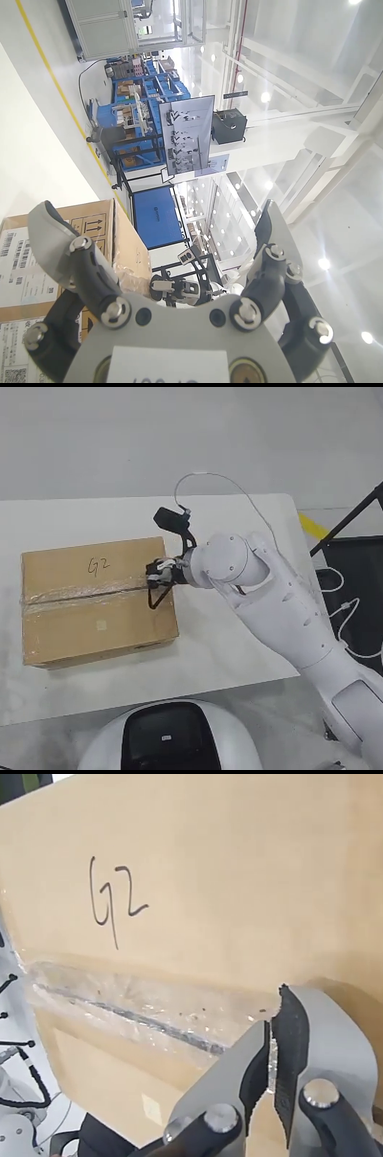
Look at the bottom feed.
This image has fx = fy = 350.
Input: Less than 20 centimetres between the lens and pixel <342, 921>? Return a boolean.
Output: true
Input: depth of pixel <368, 835>
Output: 10.6 centimetres
Input: Estimate depth: pixel <174, 967>.
Output: 18.7 centimetres
Input: Depth of pixel <293, 861> from the viewer?
Output: 12.7 centimetres
Input: What distance is pixel <259, 916> from the camera at?
Output: 14.3 centimetres
Input: Okay, how far behind pixel <215, 1140> does pixel <166, 957> sit?
Output: 11.4 centimetres
